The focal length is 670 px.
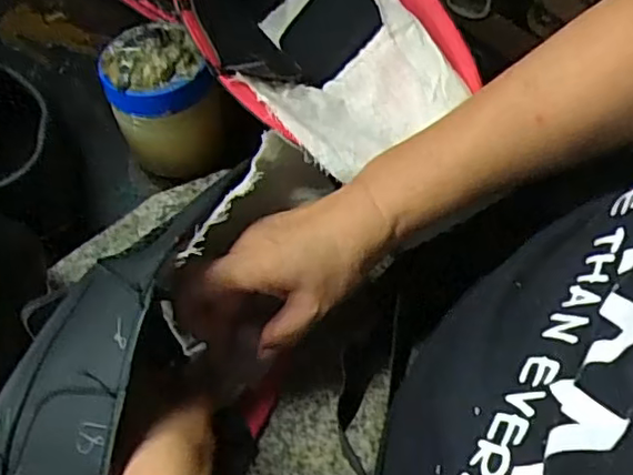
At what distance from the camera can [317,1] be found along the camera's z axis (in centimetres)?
49.7

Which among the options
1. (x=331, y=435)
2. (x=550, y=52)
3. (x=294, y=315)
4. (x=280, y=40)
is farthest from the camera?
(x=280, y=40)

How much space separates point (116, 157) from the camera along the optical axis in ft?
1.77

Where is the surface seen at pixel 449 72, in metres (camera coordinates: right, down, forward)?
(0.080, -0.099, 0.402)

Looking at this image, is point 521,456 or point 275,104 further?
point 275,104

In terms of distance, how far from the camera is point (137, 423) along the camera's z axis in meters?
0.40

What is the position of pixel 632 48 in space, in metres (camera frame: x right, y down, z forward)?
(0.147, -0.088, 0.312)

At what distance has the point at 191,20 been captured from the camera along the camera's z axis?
451 mm

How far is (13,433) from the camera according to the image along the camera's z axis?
0.34 metres

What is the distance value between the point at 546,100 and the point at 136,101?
0.26 metres

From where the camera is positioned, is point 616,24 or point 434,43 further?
point 434,43

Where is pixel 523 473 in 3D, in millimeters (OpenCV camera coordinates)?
(70, 80, 225)

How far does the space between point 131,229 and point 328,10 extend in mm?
215

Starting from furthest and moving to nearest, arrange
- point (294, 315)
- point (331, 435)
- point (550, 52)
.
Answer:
point (331, 435), point (294, 315), point (550, 52)

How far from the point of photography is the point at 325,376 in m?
0.44

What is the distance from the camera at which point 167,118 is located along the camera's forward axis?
0.45 metres

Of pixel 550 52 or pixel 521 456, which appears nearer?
pixel 521 456

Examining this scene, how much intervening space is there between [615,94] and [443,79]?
10.9cm

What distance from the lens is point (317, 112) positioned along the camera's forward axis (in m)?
0.45

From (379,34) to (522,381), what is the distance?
0.911 feet

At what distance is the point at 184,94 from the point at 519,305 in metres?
0.27

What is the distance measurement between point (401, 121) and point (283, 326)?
0.519ft

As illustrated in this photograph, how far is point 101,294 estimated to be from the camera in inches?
13.73
